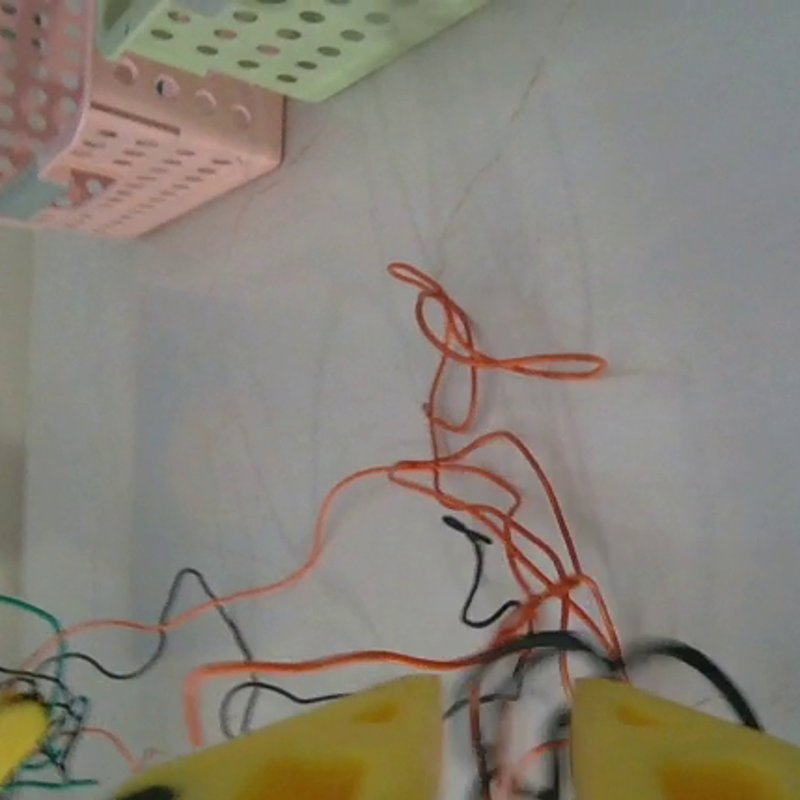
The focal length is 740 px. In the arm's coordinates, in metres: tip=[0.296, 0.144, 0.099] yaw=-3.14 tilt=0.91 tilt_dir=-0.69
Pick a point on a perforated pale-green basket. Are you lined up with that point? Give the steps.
Perforated pale-green basket: pixel (297, 47)
Going straight down, the gripper lands at: (795, 625)
Offset right in the picture: about -0.149 m
Offset up in the picture: about 0.177 m
Picture right, in the arm's axes = (cos(yaw), sin(yaw)) = (cos(-3.14), sin(-3.14)) = (-1.000, -0.002)
Picture up, in the arm's axes = (-sin(yaw), cos(yaw)) = (0.002, -1.000)
Move = offset right * picture right + offset up * picture up = -0.149 * (-1.000, -0.002) + 0.177 * (0.002, -1.000) = (0.149, -0.177) m
New position = tip + move = (0.296, 0.144) + (0.149, -0.177) = (0.445, -0.033) m
Distance to move = sqrt(0.149^2 + (-0.177)^2) = 0.231 m
Lined up (within 0.02 m)? 0.231 >= 0.02, so no
